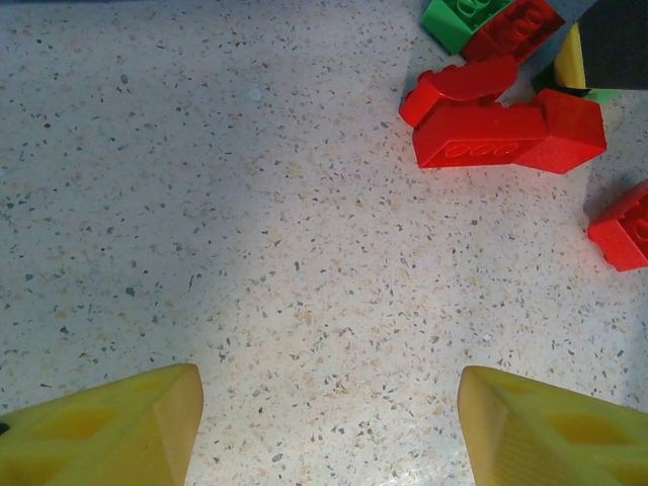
Q: From the middle of the image, which direction, left or right, should a sideways sweep go so that it reaches the border having never met the red lego seen at (528, 22)?
A: Left
Q: Does moving the red lego seen at (528, 22) to the image centre require decreasing its x-coordinate?
A: Yes
Q: Where, right or left, would the green brick seen at (453, 20) be in a top-bottom flipped copy of the picture?
A: Right
